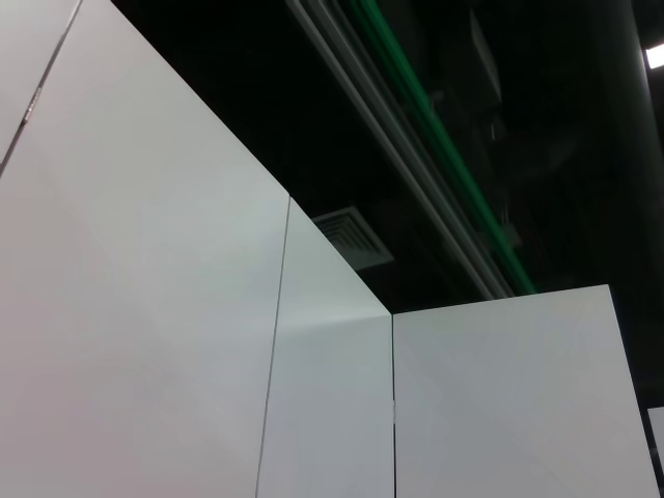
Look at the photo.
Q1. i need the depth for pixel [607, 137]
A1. 2.939 metres

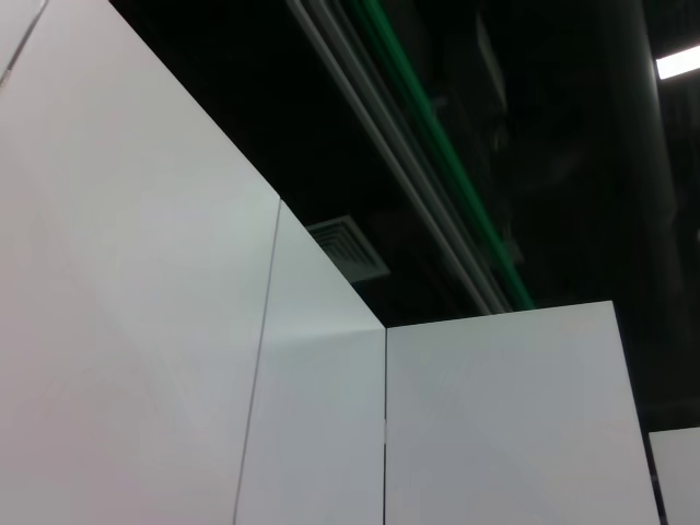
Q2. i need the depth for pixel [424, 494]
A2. 1.066 metres

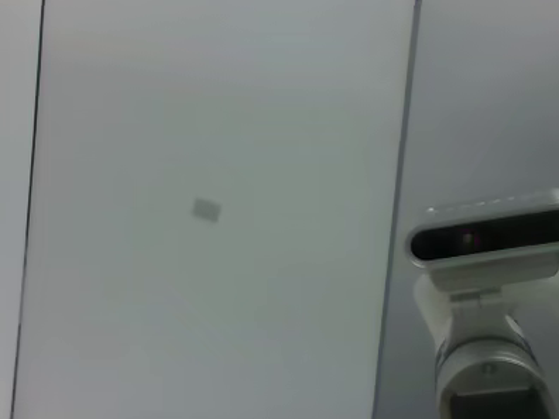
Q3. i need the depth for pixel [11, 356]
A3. 0.898 metres

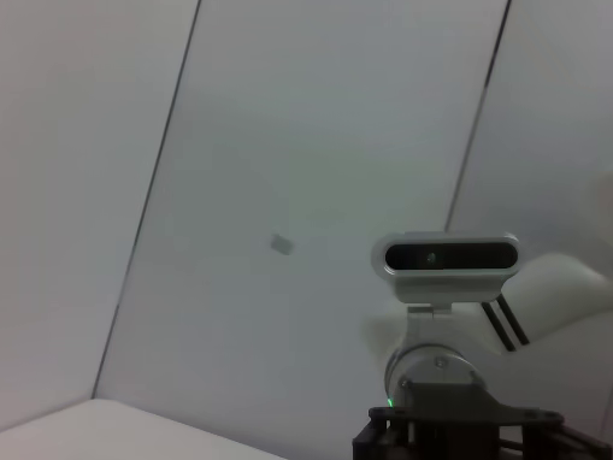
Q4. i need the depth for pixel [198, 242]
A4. 0.957 metres

